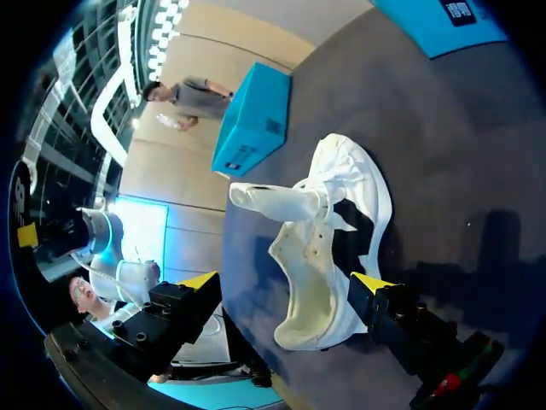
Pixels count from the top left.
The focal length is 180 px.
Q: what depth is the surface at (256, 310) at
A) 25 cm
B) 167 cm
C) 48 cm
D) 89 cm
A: C
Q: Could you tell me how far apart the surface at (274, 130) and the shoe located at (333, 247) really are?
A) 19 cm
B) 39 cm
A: B
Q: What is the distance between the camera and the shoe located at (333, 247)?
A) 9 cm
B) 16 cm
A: B
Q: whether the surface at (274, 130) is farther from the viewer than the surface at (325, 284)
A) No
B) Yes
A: B
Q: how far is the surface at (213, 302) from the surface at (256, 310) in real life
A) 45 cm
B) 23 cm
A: A
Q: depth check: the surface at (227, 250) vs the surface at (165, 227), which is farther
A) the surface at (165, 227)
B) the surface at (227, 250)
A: A
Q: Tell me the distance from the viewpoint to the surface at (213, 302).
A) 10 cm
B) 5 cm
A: A
